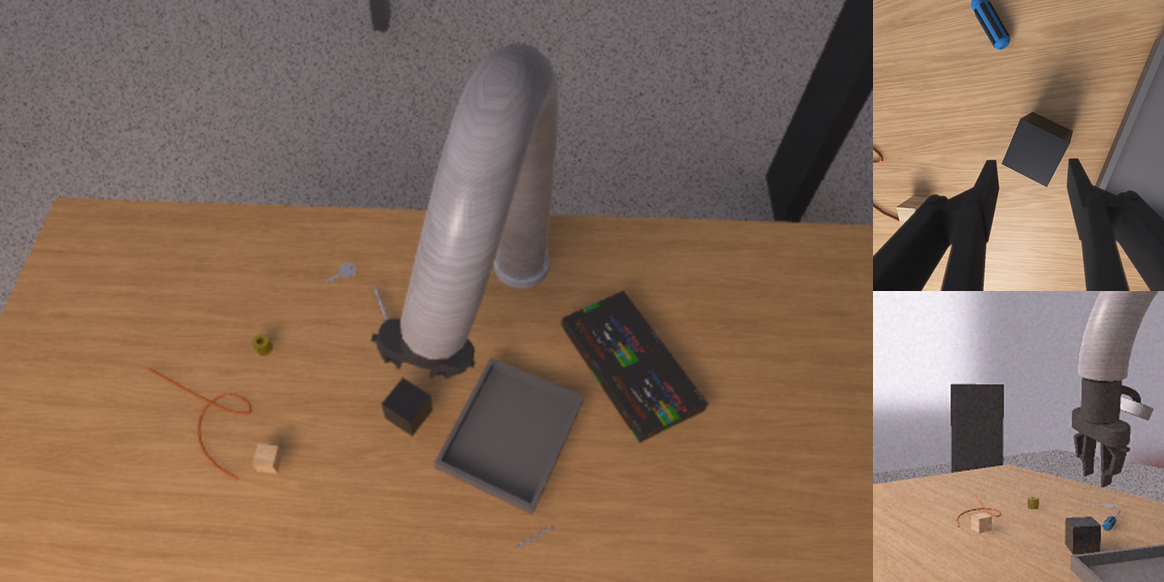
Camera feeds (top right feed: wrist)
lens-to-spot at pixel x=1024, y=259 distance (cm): 30
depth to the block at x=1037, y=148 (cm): 20
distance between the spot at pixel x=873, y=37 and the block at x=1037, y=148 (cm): 25
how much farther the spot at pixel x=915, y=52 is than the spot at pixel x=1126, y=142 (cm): 5
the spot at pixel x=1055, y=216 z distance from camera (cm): 27
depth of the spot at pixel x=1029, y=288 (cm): 32
